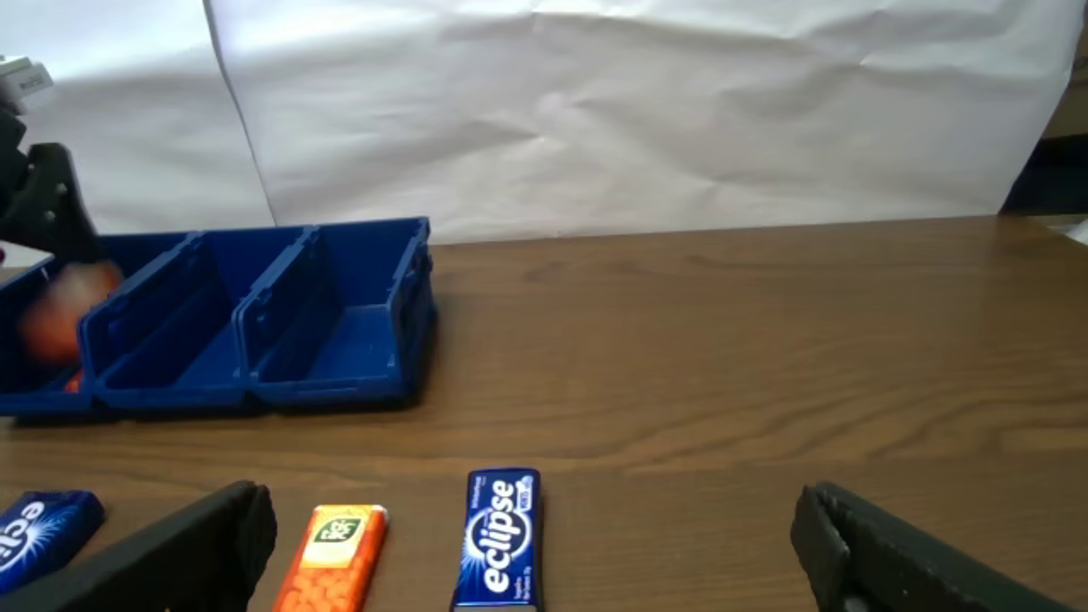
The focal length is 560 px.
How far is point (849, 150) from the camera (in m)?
0.591
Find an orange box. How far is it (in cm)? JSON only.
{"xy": [330, 572], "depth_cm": 25.8}
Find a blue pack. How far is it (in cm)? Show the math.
Pixel: (500, 549)
Edge pixels: (463, 539), (538, 539)
Size in pixels = 538 - 463 = 75 px
Actual size ≈ 3.5 cm
Depth = focal length × actual size / size in pixels = 560 × 3.5 / 75 = 26.1 cm
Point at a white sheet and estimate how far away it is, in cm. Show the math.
Pixel: (519, 118)
Edge pixels: (247, 120), (1046, 120)
Size in pixels = 1046 - 247 = 799 px
Actual size ≈ 82.2 cm
Depth = focal length × actual size / size in pixels = 560 × 82.2 / 799 = 57.6 cm
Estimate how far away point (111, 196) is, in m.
0.589
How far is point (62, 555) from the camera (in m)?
0.280
